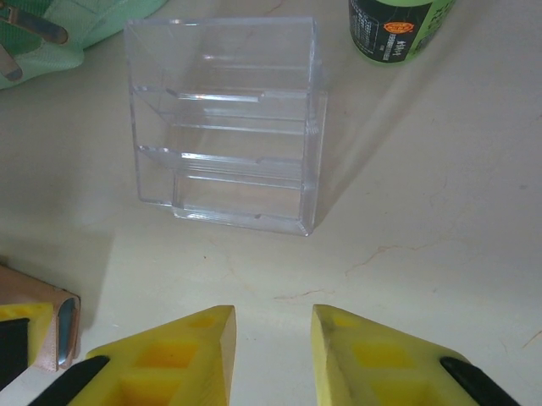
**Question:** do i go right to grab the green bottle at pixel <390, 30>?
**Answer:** Yep

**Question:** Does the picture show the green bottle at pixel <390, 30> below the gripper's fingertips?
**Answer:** Nope

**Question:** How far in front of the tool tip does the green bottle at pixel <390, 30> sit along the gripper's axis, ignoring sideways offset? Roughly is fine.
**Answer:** 0.10 meters

